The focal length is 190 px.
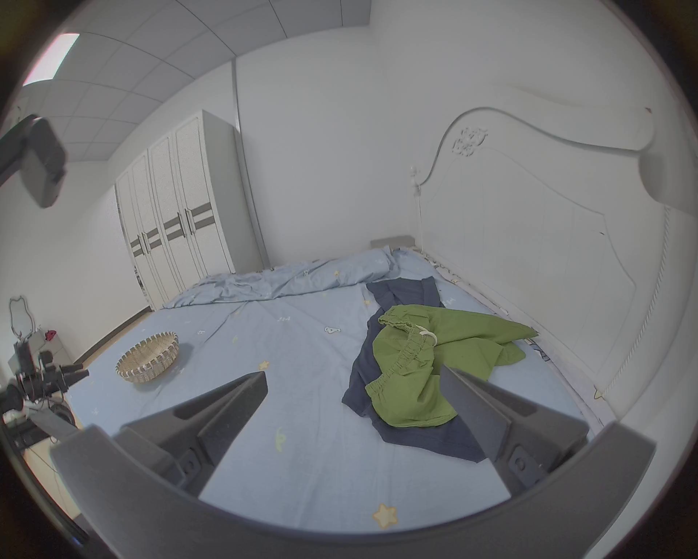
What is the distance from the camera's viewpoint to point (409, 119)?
95.2 cm

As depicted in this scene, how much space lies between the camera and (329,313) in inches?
27.29

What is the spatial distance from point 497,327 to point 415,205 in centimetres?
106.1

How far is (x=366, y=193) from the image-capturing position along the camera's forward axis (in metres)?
1.71

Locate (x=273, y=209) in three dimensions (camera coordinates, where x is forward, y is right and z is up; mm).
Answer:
(1773, -764, 721)

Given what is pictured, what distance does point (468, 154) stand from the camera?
1.677 ft

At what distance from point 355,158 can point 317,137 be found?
42.4cm

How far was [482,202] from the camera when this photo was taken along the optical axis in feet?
1.70

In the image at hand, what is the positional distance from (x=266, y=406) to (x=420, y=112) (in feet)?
4.52

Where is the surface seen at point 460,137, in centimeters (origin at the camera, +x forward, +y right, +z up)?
(51.6, 40.9, 51.9)

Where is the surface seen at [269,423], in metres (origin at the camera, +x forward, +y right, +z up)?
(0.309, -0.160, -0.290)

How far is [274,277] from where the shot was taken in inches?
41.05

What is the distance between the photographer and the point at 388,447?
0.24 m

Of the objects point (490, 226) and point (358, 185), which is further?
point (358, 185)

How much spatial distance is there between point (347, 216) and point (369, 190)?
0.33 m

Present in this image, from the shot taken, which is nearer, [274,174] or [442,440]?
[442,440]

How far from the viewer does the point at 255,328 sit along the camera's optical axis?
66.8 cm

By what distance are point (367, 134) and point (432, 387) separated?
1.97 meters

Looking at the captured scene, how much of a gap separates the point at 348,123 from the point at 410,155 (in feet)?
2.67

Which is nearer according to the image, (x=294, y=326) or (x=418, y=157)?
(x=294, y=326)

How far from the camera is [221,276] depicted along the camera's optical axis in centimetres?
136.5

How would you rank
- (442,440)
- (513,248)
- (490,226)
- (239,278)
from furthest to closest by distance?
(239,278)
(490,226)
(513,248)
(442,440)

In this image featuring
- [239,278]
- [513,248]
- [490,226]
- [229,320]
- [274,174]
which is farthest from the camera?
[274,174]
